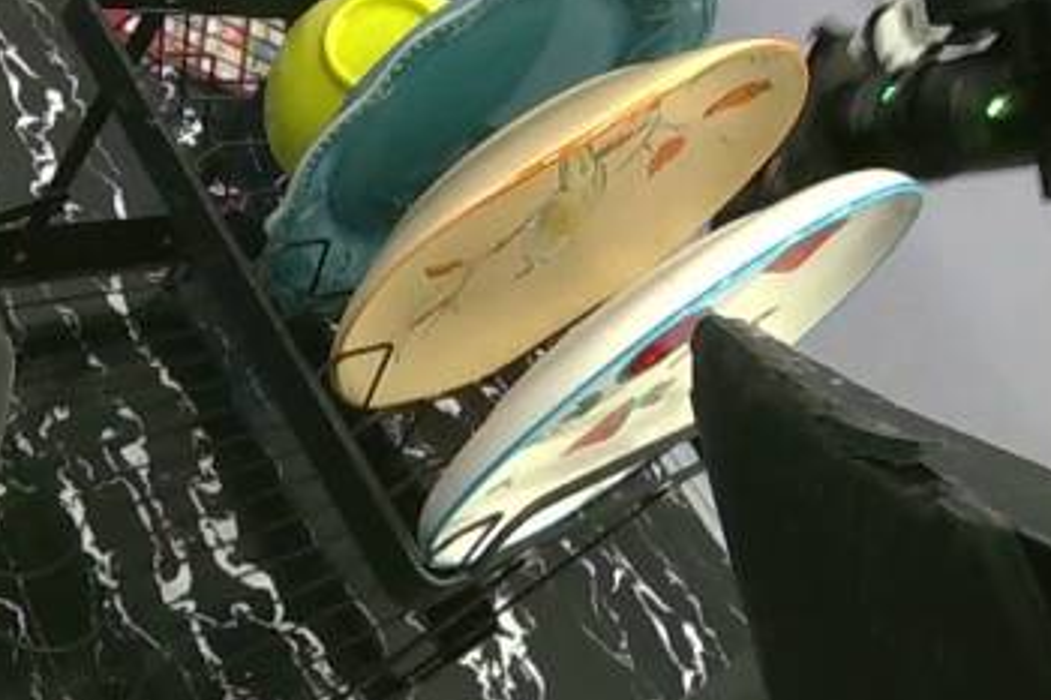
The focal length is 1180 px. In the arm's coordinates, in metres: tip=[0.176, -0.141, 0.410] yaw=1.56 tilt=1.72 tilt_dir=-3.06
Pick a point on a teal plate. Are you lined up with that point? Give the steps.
Teal plate: at (578, 13)
Where the gripper would land if it went straight down: below the image
Gap right in the image ≈ 0.124 m
Gap up in the image ≈ 0.263 m
Image right, in the arm's axes = (cos(yaw), sin(yaw)) = (cos(1.56), sin(1.56)) = (0.011, 1.000)
Image up, in the arm's axes = (-sin(yaw), cos(yaw)) = (-1.000, 0.011)
Move = gap right · image right + gap up · image up = 0.124 · (0.011, 1.000) + 0.263 · (-1.000, 0.011) = (-0.262, 0.127) m
Target = tip + move = (0.176, -0.141) + (-0.262, 0.127) = (-0.086, -0.014) m
Length of the move = √((-0.262)² + 0.127²) = 0.291 m
Lined up (within 0.02 m)? 0.291 ≥ 0.02, so no
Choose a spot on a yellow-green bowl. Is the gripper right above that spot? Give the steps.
Yellow-green bowl: at (349, 28)
Where the gripper would land if it went straight down: below the image
Gap right in the image ≈ 0.074 m
Gap up in the image ≈ 0.315 m
Image right, in the arm's axes = (cos(yaw), sin(yaw)) = (cos(1.56), sin(1.56)) = (0.011, 1.000)
Image up, in the arm's axes = (-sin(yaw), cos(yaw)) = (-1.000, 0.011)
Move = gap right · image right + gap up · image up = 0.074 · (0.011, 1.000) + 0.315 · (-1.000, 0.011) = (-0.314, 0.077) m
Target = tip + move = (0.176, -0.141) + (-0.314, 0.077) = (-0.138, -0.064) m
Length of the move = √((-0.314)² + 0.077²) = 0.323 m
Lined up (within 0.02 m)? 0.323 ≥ 0.02, so no
